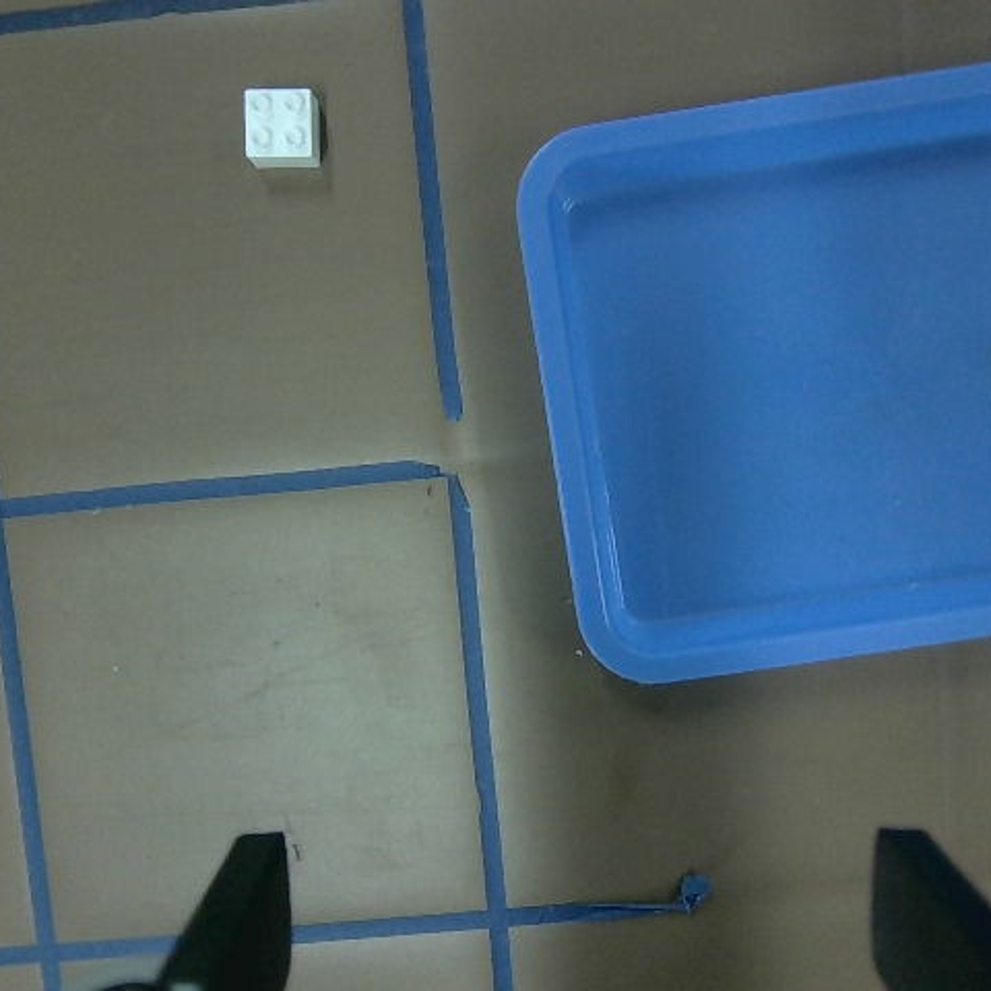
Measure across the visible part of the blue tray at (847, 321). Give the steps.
Physical size ≈ 26.6 cm
Edge pixels: (835, 89), (918, 642)
Size in pixels = √((918 − 835)² + (642 − 89)²) = 559 px
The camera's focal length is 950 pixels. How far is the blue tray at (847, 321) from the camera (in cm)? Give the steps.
Depth = focal length × physical size ÷ size in pixels = 950 × 26.6 ÷ 559 = 45.2 cm
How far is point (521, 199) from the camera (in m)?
0.451
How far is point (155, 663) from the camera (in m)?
0.501
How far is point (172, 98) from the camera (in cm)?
48.4
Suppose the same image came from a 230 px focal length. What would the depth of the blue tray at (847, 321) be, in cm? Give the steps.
Depth = focal length × physical size ÷ size in pixels = 230 × 26.6 ÷ 559 = 10.9 cm
